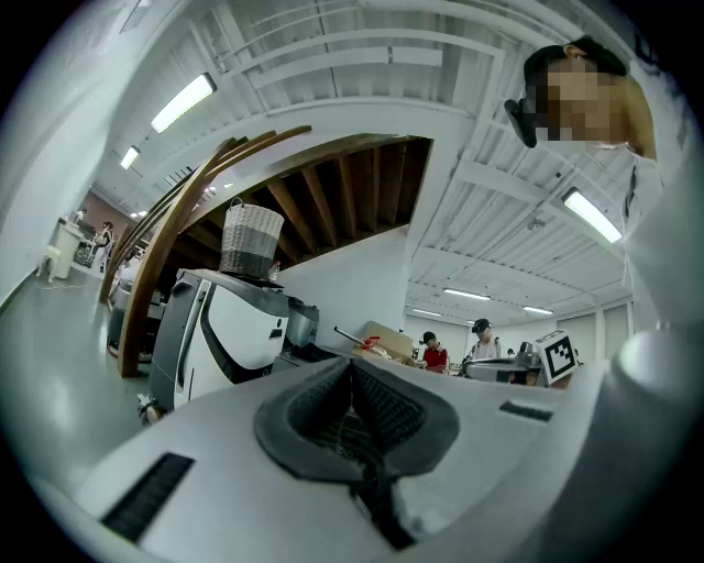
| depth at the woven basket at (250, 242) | 0.881 metres. |
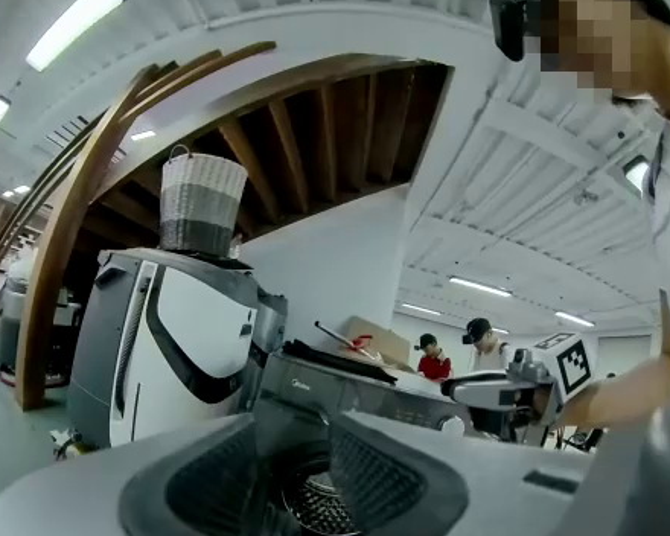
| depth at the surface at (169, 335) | 0.619 metres. |
